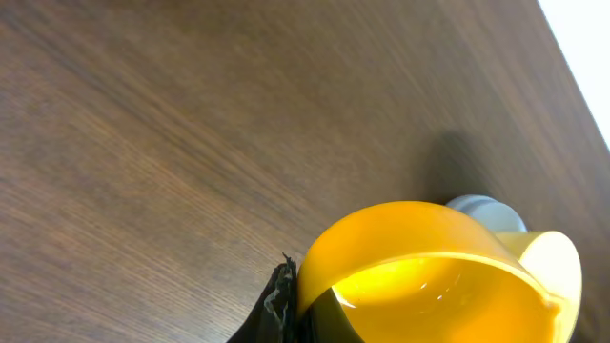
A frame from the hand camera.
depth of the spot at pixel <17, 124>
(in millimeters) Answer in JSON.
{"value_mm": 161}
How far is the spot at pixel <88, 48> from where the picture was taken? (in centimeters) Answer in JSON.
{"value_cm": 17.4}
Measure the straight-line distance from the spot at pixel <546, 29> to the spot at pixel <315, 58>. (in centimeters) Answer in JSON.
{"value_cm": 35.8}
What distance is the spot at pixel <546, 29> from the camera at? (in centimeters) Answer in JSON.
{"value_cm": 39.9}
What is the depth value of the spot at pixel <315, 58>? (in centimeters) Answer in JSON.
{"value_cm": 24.3}
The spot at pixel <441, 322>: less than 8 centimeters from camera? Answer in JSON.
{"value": false}
